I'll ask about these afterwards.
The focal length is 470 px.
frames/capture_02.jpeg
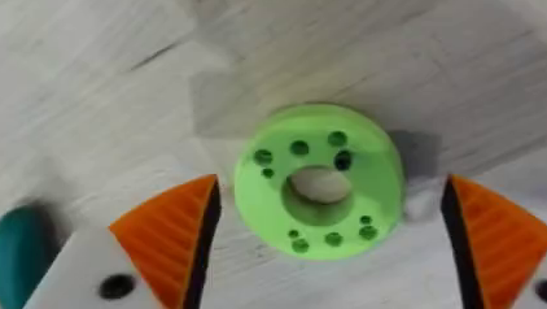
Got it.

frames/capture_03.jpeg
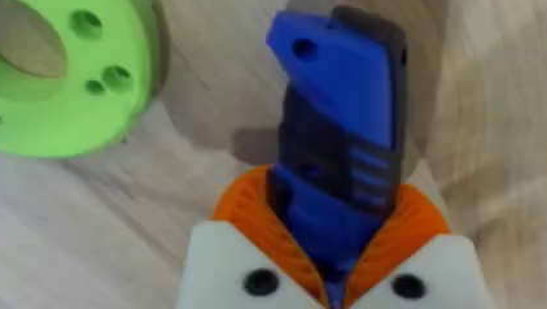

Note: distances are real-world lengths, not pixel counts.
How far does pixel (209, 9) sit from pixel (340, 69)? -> about 5.4 centimetres
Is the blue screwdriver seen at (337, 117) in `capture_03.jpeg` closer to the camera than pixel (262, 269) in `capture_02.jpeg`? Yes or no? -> yes
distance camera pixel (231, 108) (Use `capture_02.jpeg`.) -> about 24.9 centimetres
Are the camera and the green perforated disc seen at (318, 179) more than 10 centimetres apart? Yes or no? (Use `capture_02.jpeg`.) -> yes
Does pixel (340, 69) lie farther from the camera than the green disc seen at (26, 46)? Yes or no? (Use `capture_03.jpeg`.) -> no
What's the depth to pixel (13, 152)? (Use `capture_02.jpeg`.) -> about 29.0 centimetres
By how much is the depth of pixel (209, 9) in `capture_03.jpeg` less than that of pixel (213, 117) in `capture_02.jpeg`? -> 8.2 centimetres
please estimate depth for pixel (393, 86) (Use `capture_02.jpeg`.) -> about 22.6 centimetres
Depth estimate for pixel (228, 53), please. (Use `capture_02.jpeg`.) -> about 23.5 centimetres
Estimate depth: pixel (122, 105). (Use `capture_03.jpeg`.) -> about 17.2 centimetres
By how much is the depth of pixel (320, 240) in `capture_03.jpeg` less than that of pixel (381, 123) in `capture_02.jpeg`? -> 6.8 centimetres
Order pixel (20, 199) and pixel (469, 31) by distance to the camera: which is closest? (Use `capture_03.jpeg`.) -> pixel (469, 31)
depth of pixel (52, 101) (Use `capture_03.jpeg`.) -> about 17.2 centimetres
